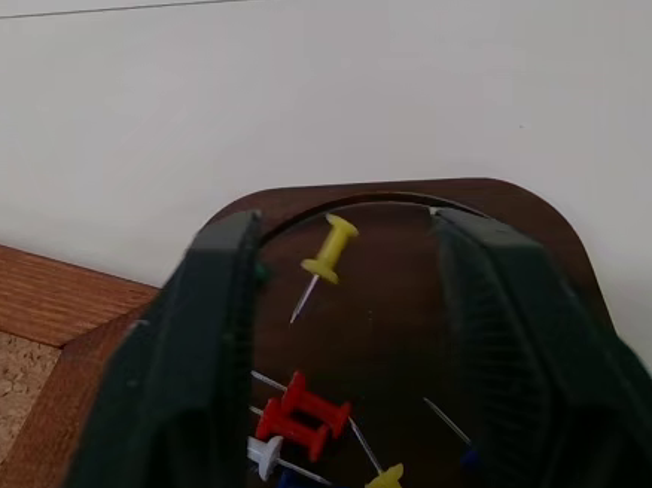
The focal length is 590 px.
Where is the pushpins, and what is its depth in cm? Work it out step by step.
Pixel: (313, 403)
Opposite edges: (267, 377), (344, 424)
Size in the image = √((344 − 267)² + (424 − 377)²) = 90 px
Real size ≈ 2.2 cm
Distance = focal length × real size ÷ size in the image = 590 × 2.2 ÷ 90 = 14.4 cm
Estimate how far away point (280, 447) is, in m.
0.137
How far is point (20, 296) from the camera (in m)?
0.161
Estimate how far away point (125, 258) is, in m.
0.169
